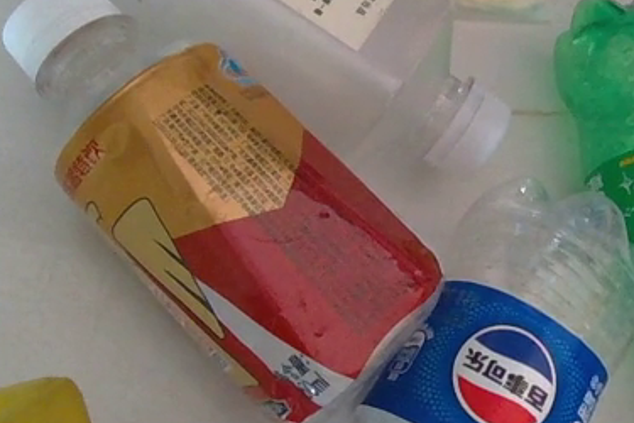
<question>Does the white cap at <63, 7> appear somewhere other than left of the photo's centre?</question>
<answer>no</answer>
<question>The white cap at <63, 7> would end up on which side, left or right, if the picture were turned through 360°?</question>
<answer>left</answer>
